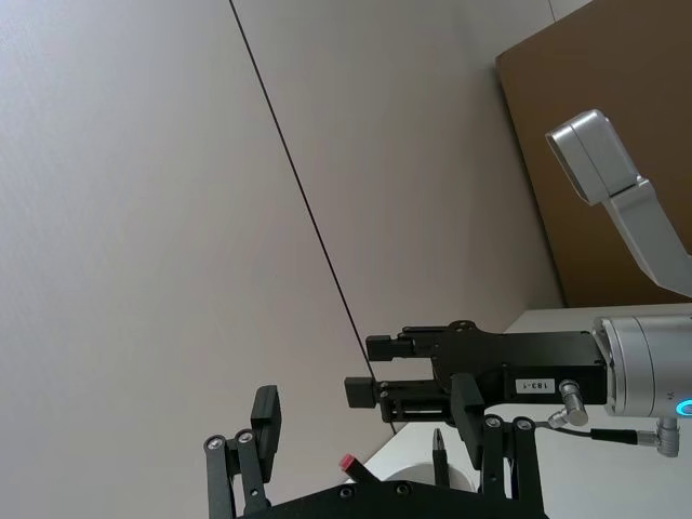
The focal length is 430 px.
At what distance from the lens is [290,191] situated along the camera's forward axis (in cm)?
54.3

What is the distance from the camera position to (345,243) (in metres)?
0.585

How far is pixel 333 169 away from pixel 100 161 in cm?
28.7

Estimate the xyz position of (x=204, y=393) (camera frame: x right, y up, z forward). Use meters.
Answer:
(-0.147, -0.144, 0.437)

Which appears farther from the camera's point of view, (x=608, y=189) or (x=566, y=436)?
(x=566, y=436)

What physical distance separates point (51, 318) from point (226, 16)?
0.396m

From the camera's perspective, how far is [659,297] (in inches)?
31.52

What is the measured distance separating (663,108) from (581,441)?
1.827 feet

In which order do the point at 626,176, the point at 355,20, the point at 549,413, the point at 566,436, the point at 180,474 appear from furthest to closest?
the point at 355,20
the point at 549,413
the point at 566,436
the point at 180,474
the point at 626,176

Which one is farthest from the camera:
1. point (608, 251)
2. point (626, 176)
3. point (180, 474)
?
point (608, 251)

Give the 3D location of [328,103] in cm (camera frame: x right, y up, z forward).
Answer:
(-2.8, 21.3, 60.4)

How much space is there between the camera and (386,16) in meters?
0.709

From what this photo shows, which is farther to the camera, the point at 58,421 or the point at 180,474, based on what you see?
the point at 180,474

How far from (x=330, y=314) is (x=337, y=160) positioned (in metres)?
0.214

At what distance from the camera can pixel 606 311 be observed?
77.3cm

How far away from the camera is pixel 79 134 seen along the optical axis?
0.401 meters

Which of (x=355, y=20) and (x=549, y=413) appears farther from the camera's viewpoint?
(x=355, y=20)

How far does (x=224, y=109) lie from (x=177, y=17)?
0.367 ft

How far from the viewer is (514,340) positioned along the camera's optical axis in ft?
0.869

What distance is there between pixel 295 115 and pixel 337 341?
30.3cm

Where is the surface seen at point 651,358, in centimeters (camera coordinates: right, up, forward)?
(16.0, -5.6, 22.3)

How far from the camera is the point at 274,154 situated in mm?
537

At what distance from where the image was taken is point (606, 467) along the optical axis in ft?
1.389
